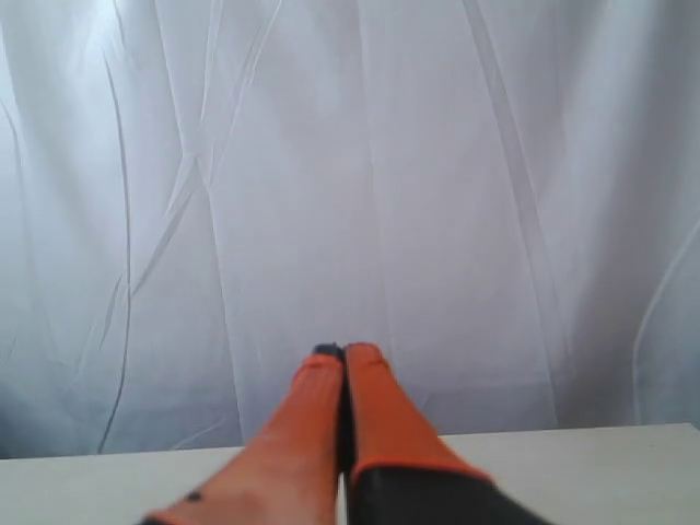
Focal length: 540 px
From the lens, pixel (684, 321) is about 75.2 centimeters away.
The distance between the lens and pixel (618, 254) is 74.4 centimeters.
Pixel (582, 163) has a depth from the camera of 72.4 centimeters.
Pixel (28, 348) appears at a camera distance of 85.6 centimeters.
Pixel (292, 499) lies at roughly 6.3 centimeters from the camera.
